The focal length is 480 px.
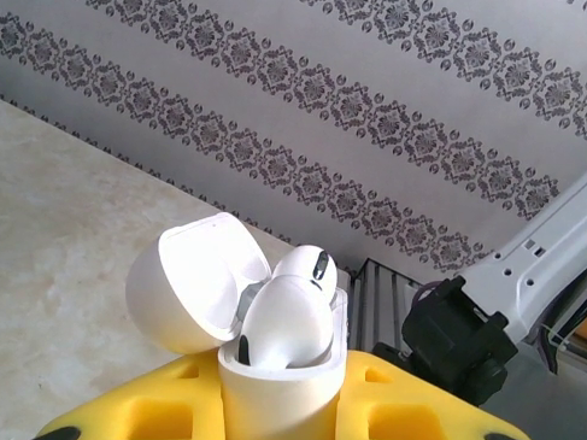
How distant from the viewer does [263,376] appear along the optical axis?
0.072 m

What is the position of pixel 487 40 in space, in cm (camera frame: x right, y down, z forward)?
(25.4, -23.5, 61.9)

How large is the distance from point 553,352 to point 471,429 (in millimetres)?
771

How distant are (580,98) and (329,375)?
693mm

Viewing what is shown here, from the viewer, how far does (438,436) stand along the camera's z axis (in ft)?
0.223

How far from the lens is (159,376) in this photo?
7.7cm

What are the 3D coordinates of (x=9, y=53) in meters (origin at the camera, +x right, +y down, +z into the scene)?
(-0.461, -0.270, 0.740)

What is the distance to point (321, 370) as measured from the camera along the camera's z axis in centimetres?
7.4

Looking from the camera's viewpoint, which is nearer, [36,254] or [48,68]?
[36,254]

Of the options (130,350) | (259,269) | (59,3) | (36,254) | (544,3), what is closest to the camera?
(259,269)

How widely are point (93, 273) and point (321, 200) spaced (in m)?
0.376

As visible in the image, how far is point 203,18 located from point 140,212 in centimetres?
29.8

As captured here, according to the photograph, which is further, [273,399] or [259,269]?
[259,269]

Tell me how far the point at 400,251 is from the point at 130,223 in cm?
40.9

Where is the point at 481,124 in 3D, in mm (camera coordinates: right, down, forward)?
(260, -132, 660)

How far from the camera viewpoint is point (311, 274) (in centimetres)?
8.6

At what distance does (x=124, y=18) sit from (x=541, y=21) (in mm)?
577

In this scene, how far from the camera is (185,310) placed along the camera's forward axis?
0.238 feet

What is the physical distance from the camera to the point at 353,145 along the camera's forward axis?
700 millimetres

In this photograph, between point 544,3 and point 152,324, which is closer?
point 152,324

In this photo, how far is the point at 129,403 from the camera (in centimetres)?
7.0

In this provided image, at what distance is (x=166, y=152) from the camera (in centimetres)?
75.5

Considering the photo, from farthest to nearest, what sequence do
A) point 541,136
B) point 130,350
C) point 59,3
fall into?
point 59,3 → point 541,136 → point 130,350
